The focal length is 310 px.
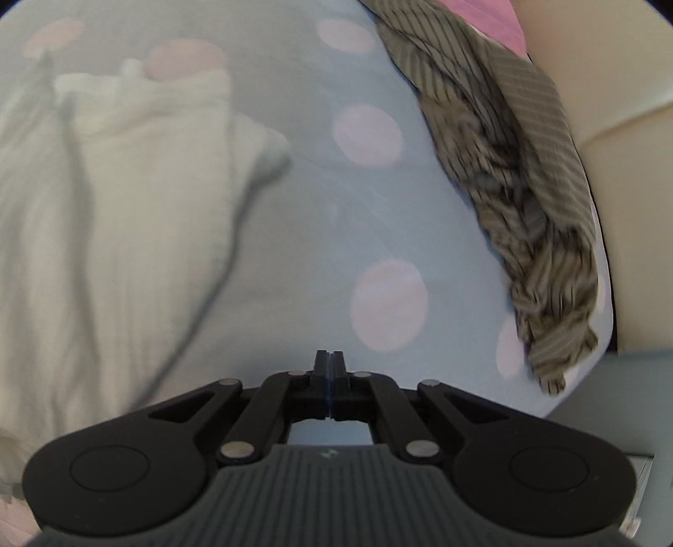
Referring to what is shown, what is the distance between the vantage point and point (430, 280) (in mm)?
278

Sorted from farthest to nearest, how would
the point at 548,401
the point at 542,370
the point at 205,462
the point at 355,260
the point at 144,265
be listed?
the point at 548,401 → the point at 542,370 → the point at 355,260 → the point at 144,265 → the point at 205,462

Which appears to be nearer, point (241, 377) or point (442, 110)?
point (241, 377)

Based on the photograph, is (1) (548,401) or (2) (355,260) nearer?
(2) (355,260)

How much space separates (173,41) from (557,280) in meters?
0.460

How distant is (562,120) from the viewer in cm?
20.8

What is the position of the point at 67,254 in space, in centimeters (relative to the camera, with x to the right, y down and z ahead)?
(-18.3, -2.2, 16.6)

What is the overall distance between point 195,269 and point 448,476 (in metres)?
0.198

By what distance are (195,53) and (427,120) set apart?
0.253 m

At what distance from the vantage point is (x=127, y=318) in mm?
181

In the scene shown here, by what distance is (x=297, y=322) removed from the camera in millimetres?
228

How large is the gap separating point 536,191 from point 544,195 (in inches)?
0.40

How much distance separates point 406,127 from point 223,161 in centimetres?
19.6

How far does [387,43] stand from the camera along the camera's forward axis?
0.304 meters

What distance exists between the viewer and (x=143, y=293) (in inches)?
7.39

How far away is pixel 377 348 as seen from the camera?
0.249 metres

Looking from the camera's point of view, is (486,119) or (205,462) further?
(486,119)

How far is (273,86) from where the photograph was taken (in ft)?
0.803

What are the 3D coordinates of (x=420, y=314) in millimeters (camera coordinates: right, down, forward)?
(81, 25, 269)

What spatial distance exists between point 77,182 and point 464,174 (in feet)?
1.151

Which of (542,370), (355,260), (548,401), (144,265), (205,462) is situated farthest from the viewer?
(548,401)

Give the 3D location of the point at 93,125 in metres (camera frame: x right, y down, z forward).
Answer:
(-0.191, -0.131, 0.179)

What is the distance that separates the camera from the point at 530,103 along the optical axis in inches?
8.70
